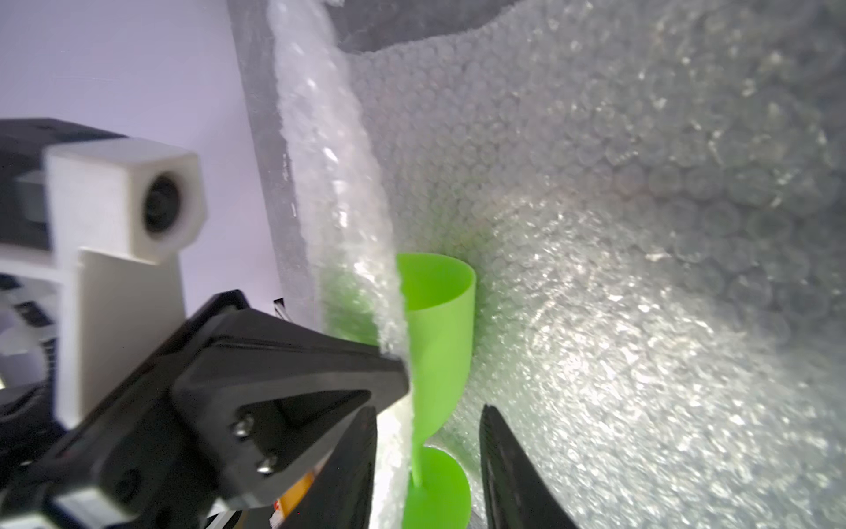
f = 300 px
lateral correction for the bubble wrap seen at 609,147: right
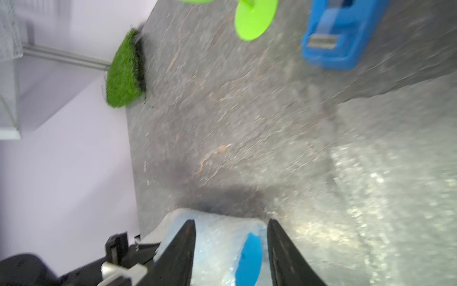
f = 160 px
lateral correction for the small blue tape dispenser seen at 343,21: right
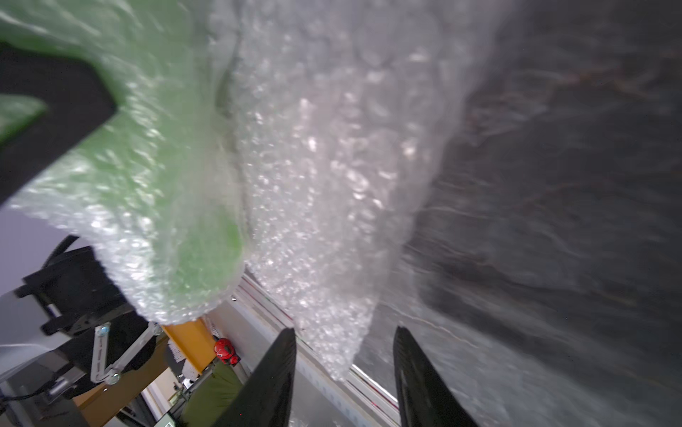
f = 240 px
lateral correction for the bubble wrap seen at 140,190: left
